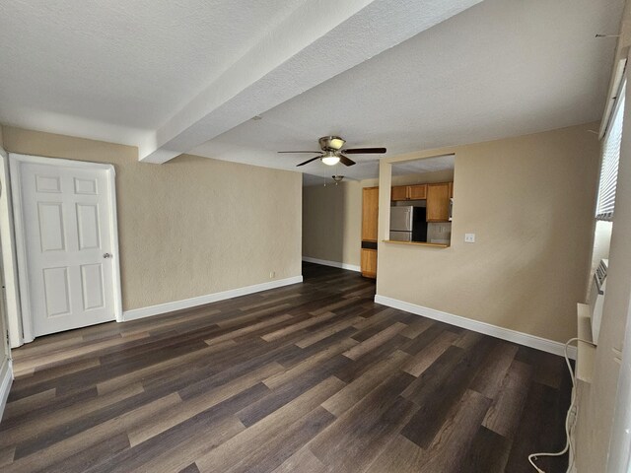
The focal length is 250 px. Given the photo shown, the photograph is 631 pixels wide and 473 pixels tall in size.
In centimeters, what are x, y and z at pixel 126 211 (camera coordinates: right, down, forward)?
(-252, -34, 330)

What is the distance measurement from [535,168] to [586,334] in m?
2.08

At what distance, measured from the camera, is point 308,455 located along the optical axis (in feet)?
4.87

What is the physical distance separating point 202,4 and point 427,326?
12.0 feet

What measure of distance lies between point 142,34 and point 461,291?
12.8 ft

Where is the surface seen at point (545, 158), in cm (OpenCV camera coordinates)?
(245, -84, 264)

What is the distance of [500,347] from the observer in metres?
2.76

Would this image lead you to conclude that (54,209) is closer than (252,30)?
No

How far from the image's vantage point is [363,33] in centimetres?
103

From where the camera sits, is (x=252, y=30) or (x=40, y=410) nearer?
(x=252, y=30)

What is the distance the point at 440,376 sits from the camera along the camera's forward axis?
87.7 inches

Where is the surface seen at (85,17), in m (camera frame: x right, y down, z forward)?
(-1.13, -1.08, 1.22)

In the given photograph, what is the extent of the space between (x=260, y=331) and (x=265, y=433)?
149cm

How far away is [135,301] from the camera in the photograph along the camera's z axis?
135 inches

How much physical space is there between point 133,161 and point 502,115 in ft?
14.1

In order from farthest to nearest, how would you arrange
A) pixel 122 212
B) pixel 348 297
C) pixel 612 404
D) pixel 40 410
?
1. pixel 348 297
2. pixel 122 212
3. pixel 40 410
4. pixel 612 404

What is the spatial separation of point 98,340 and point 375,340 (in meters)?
3.18

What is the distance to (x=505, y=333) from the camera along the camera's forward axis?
2920 mm

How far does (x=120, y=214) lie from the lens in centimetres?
326

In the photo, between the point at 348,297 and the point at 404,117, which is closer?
the point at 404,117

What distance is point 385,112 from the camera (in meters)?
2.27

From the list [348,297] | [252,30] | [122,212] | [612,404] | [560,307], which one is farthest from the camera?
[348,297]

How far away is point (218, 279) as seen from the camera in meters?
4.23
